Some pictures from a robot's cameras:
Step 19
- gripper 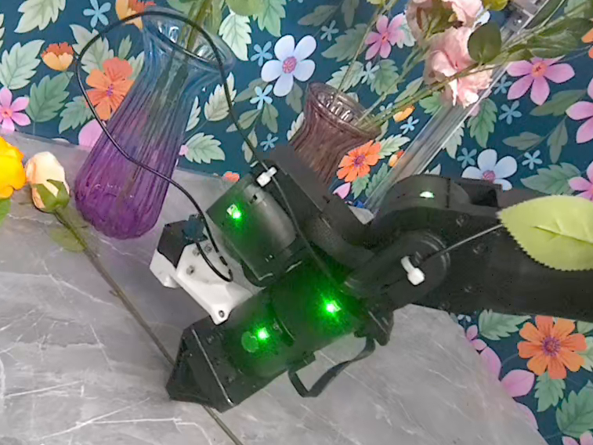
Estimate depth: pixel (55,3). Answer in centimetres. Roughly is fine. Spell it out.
fifty-eight centimetres
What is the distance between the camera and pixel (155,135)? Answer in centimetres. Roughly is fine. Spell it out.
fifty-three centimetres
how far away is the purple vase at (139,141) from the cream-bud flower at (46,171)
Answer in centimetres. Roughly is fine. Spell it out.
eleven centimetres
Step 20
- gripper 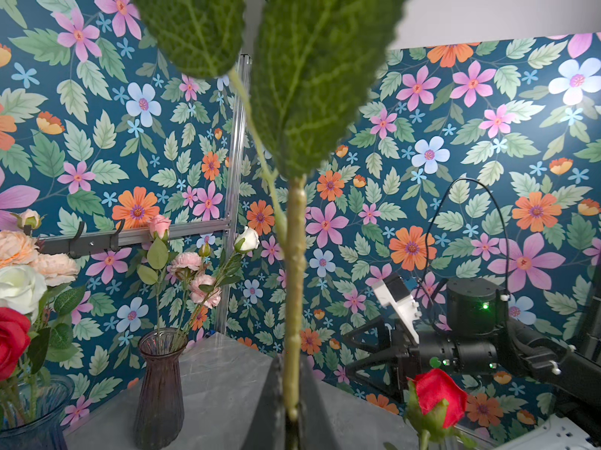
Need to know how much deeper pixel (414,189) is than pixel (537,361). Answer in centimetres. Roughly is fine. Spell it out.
thirty-seven centimetres
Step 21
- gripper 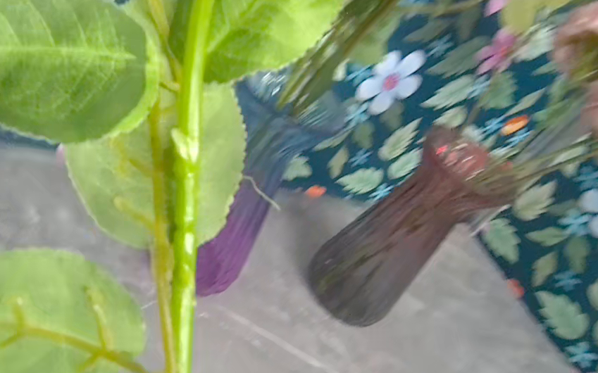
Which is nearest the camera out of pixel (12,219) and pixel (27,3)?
pixel (27,3)
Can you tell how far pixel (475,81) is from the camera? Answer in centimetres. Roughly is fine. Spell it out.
seventy-four centimetres
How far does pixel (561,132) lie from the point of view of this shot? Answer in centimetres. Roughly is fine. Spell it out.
eighty-seven centimetres
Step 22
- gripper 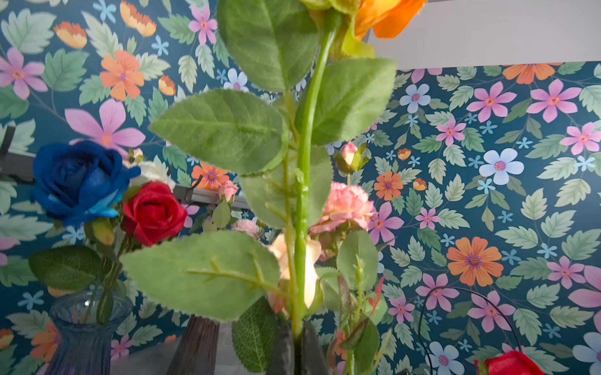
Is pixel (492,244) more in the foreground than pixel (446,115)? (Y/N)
Y
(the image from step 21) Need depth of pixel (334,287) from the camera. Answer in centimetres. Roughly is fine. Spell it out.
fifty-six centimetres
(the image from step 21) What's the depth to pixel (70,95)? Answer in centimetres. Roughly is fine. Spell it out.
eight centimetres
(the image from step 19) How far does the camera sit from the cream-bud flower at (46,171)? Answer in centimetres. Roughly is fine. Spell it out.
fifty-three centimetres
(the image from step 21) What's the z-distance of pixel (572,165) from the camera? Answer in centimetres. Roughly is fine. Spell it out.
eighty-eight centimetres
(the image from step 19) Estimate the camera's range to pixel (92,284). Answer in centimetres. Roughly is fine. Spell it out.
fifty-one centimetres
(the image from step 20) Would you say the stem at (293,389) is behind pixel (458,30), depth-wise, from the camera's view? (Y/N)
N
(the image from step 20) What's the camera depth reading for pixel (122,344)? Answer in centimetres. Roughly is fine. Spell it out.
sixty-five centimetres
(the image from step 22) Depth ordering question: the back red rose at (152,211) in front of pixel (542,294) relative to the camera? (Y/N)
Y
